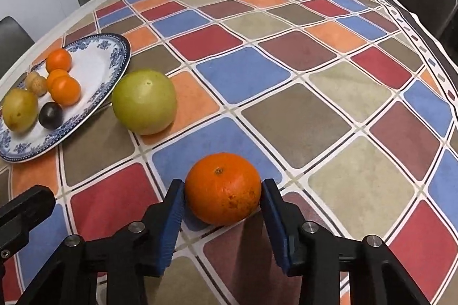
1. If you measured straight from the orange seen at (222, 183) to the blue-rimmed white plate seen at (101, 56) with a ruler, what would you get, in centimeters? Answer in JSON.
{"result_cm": 23.9}
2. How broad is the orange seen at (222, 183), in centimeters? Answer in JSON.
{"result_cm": 3.9}
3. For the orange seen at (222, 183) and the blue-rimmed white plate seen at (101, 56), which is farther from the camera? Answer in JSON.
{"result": "blue-rimmed white plate"}
